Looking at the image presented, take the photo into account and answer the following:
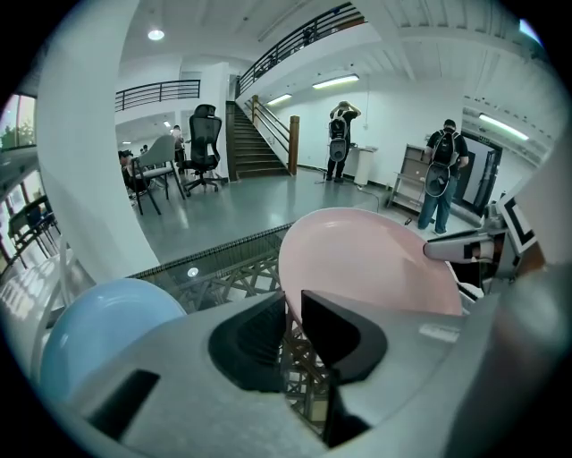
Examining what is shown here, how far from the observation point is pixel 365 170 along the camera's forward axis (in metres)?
2.412

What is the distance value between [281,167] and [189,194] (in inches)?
82.98

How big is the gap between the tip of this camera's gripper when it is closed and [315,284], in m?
0.044

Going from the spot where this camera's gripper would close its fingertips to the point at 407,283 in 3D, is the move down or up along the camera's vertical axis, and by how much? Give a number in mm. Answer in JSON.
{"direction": "down", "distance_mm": 30}

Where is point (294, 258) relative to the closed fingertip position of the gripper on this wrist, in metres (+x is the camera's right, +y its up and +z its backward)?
(-0.004, 0.016, -0.044)

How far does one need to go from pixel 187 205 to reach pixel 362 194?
2.553 metres

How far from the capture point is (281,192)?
1.842m

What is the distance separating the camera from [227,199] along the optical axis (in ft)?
4.948

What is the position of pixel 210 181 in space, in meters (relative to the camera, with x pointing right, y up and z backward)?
(-1.185, 0.663, -1.759)

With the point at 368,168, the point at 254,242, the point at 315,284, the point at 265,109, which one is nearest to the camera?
the point at 315,284

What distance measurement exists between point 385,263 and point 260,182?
7.445ft

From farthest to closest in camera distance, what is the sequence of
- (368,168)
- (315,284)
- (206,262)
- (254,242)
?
(368,168) > (254,242) > (206,262) > (315,284)

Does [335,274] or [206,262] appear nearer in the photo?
[335,274]

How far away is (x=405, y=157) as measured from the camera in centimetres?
218.4

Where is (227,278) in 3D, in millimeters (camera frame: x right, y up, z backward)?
(-98, -82, -189)

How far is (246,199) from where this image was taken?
1557 mm

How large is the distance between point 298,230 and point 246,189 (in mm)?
1894

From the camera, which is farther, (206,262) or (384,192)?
(384,192)

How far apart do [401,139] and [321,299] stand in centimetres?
373.7

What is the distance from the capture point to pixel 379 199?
6.868 ft

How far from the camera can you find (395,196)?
100.87 inches

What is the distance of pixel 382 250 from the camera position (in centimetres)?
18.5

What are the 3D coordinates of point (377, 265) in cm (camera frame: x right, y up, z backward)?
(12.6, -5.7, -17.1)

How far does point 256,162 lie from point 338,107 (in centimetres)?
201.1

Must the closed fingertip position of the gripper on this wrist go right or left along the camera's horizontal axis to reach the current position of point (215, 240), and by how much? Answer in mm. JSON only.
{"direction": "left", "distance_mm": 529}

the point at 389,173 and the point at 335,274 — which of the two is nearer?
the point at 335,274

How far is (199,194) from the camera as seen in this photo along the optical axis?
5.205 feet
